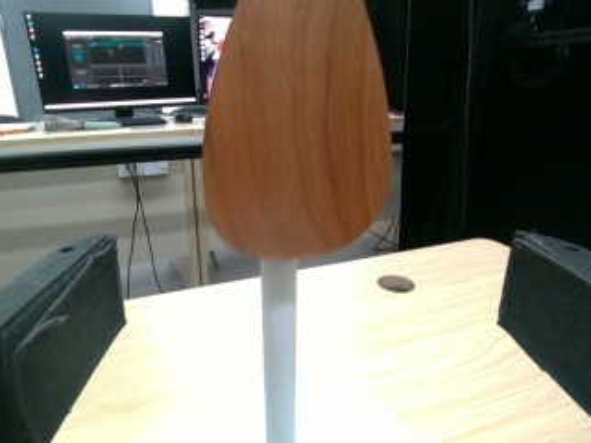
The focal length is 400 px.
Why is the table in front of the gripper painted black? It isn't black; the tabletop is a pale wood colour.
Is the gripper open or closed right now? The gripper is open, with its two dark fingers far apart.
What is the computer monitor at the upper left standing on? A desk in the background
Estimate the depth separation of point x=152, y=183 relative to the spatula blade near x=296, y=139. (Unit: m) 1.32
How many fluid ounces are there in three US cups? Three US cups is 24 US fluid ounces.
